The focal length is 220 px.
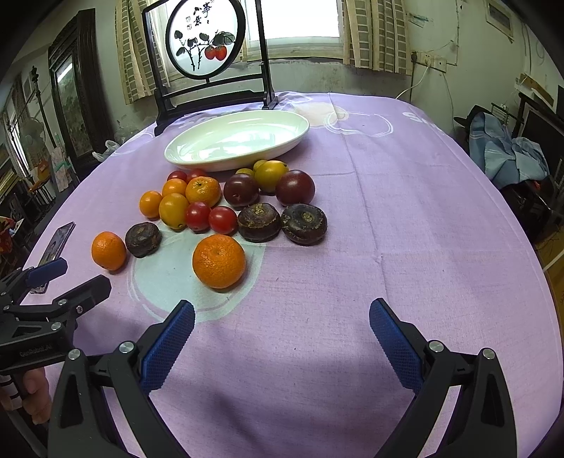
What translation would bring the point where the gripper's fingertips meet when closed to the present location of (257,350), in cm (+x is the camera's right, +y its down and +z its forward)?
(-1.9, 4.1, 0.8)

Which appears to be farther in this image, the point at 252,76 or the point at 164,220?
the point at 252,76

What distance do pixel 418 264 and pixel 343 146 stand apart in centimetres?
23.5

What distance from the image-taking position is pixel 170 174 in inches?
10.46

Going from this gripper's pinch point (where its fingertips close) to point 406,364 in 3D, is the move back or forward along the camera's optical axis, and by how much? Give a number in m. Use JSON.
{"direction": "back", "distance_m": 0.064}

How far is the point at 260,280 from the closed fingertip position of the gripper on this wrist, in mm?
51

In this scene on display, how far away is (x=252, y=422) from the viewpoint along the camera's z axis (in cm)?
10.2

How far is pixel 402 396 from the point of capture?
0.10 metres

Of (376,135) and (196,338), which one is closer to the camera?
(196,338)

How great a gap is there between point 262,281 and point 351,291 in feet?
0.24

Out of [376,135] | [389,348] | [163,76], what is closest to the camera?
[389,348]

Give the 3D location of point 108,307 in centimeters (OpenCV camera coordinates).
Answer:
(-18.0, 7.0, 16.2)

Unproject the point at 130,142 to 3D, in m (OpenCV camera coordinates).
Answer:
(-0.453, -0.289, 0.480)

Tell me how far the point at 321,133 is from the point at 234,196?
0.780ft

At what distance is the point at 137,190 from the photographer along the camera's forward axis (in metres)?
0.30

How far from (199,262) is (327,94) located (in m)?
0.62

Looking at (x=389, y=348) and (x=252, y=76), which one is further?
(x=252, y=76)

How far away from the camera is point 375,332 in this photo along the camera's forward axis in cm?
10.1

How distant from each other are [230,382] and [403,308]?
13.9 centimetres

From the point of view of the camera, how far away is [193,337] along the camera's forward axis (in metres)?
0.14

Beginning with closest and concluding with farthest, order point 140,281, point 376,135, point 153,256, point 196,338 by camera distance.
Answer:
point 196,338 → point 140,281 → point 153,256 → point 376,135

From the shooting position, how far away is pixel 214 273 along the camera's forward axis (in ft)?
0.52

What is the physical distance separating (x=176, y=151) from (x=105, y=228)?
0.18m

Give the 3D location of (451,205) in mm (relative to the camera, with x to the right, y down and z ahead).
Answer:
(214, -44, 213)

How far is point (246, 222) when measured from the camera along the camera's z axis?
0.20m

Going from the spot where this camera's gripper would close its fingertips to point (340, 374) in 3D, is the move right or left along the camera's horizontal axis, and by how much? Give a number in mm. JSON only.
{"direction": "right", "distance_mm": 37}

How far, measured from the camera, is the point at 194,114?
0.55m
